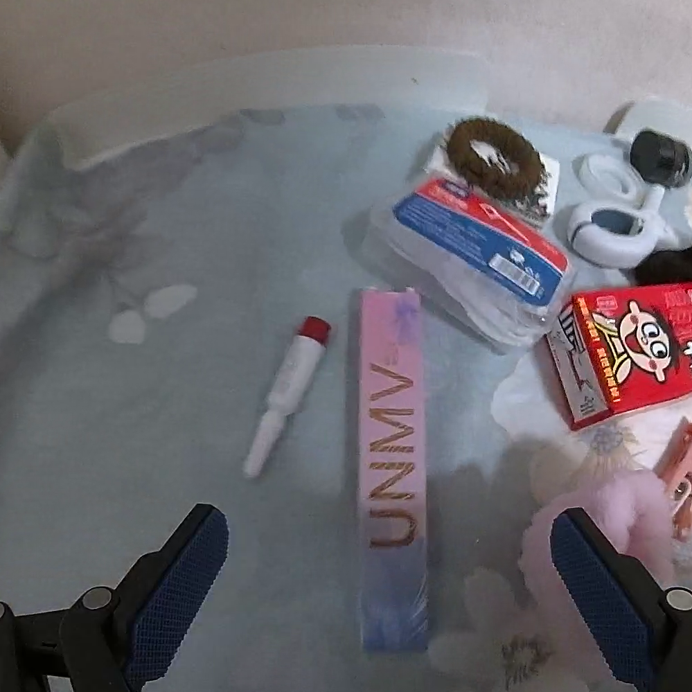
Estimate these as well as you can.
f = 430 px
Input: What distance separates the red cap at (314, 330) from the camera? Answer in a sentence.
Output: The range from the camera to the red cap at (314, 330) is 5.9 inches.
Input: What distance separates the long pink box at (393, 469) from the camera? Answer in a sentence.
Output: The range from the camera to the long pink box at (393, 469) is 5.5 inches.
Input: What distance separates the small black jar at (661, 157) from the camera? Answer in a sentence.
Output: The range from the camera to the small black jar at (661, 157) is 7.4 inches.
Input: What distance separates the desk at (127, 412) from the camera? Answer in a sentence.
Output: The range from the camera to the desk at (127, 412) is 5.5 inches.
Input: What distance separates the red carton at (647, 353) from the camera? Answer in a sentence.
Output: The range from the camera to the red carton at (647, 353) is 5.6 inches.
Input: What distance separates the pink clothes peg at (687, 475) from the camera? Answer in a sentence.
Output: The range from the camera to the pink clothes peg at (687, 475) is 5.6 inches.
